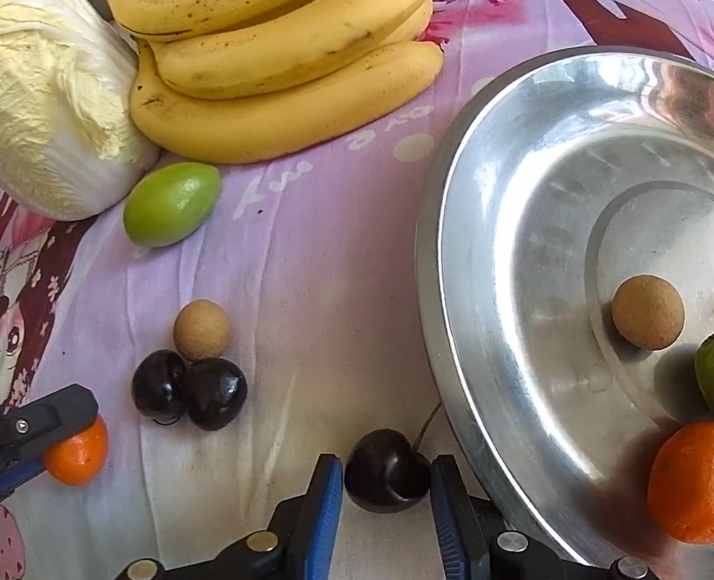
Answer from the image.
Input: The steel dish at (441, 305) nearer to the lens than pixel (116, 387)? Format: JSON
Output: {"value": true}
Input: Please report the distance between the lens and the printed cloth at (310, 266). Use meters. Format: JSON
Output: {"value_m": 0.165}
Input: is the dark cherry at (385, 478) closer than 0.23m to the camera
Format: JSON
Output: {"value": true}
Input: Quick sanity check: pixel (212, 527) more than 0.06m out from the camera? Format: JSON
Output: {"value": true}
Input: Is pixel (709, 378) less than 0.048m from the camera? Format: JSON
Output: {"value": false}
